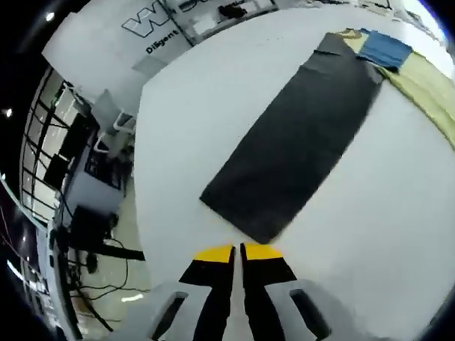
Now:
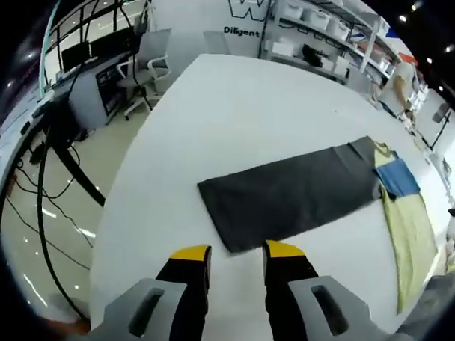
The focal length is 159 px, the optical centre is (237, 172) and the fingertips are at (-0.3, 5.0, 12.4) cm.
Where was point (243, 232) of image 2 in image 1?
[266, 217]
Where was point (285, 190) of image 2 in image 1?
[284, 143]
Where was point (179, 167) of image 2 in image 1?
[180, 193]
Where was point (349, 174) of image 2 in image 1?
[336, 78]
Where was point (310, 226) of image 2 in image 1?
[333, 161]
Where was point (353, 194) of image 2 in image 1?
[355, 96]
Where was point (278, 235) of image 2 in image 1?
[304, 197]
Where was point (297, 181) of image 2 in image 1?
[290, 124]
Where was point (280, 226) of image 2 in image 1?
[302, 187]
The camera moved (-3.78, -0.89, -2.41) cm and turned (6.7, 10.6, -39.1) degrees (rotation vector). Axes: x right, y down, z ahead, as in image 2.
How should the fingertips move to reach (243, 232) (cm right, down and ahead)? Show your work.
Same point in image 1: (266, 217)
Lens distortion: small
With the camera's turn undone = (266, 217) rotated by (-6.7, -10.6, 39.1) degrees = (196, 235)
Disparity in x = 196 − 243 = -47 px
Pixels from centre = 196 − 237 = -41 px
Depth = (focal length × move right − pixels from centre × move ahead) / disparity = (159 × (-3.78) − (-41) × (-2.41)) / (-47) = (-601.02 − 98.81) / (-47) = -699.83 / (-47) = 14.9 cm
Right of the camera ≈ 0.5 cm
Down from the camera ≈ 5.9 cm
From the fingertips = (right, down, depth) − fingertips = (0.5, 5.9, 14.9) − (-0.3, 5.0, 12.4) = (0.8, 0.9, 2.5) cm
If I closed now, would that point be between the fingertips? no
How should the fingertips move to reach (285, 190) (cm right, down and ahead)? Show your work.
Same point in image 1: (284, 143)
Lens distortion: small
With the camera's turn undone = (284, 143) rotated by (-6.7, -10.6, 39.1) degrees = (257, 186)
Disparity in x = 257 − 285 = -28 px
Pixels from centre = 257 − 237 = 20 px
Depth = (focal length × move right − pixels from centre × move ahead) / disparity = (159 × (-3.78) − 20 × (-2.41)) / (-28) = (-601.02 − (-48.2)) / (-28) = -552.82 / (-28) = 19.7 cm
Right of the camera = (x − centre x) × depth / focal length = (285 − 237) × 19.7 / 159 = 5.9 cm
Down from the camera = (y − centre y) × depth / focal length = (190 − 172) × 19.7 / 159 = 2.2 cm
From the fingertips = (right, down, depth) − fingertips = (5.9, 2.2, 19.7) − (-0.3, 5.0, 12.4) = (6.2, -2.8, 7.3) cm
If I closed now, would that point be between the fingertips? no
